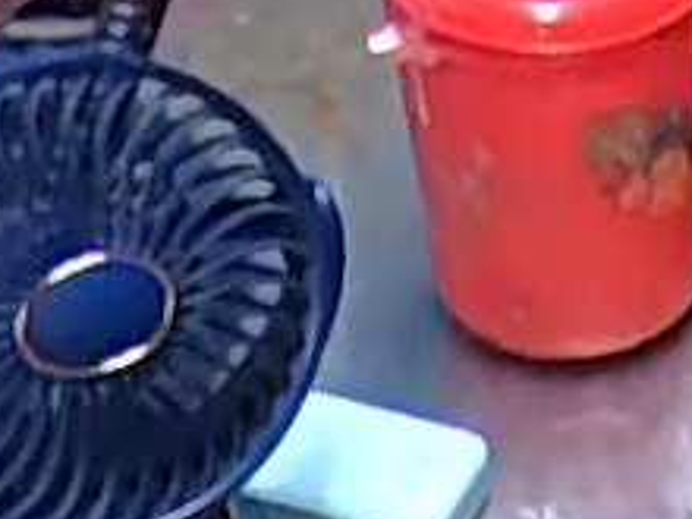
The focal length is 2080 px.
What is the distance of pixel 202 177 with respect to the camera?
57.8 cm

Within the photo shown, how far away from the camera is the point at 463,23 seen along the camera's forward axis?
2.172 feet

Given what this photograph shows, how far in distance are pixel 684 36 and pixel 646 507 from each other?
161mm

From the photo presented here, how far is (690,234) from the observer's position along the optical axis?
74.4 centimetres

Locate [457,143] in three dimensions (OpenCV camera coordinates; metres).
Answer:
(0.037, -0.039, 0.699)

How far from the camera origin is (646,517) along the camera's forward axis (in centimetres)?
70.5

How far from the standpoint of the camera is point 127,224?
1.849 ft

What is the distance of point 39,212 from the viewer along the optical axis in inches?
21.71

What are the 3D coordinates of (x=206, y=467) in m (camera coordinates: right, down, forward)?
(-0.040, 0.060, 0.603)

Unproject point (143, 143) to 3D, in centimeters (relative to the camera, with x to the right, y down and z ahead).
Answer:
(-5.5, -3.1, 56.8)

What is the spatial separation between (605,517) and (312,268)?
0.178 meters

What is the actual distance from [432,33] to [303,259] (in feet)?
0.386

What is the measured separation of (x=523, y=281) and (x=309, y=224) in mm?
155

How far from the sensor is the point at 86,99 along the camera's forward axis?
1.820ft

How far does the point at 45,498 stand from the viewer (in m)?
0.577

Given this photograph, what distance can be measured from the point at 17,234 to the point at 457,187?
0.665ft

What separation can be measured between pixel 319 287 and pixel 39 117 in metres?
0.093

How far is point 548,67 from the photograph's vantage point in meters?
0.672
